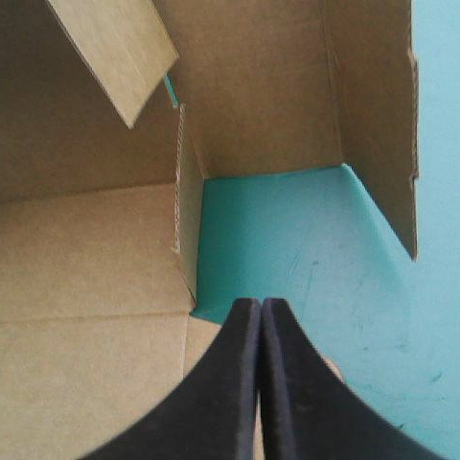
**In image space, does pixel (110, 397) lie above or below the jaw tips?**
below

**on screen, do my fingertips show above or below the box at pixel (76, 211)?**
below

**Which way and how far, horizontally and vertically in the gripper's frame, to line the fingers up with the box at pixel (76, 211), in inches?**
left: 5.2 in, down: 2.1 in

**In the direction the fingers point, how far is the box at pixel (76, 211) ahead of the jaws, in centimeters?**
approx. 22.1 cm

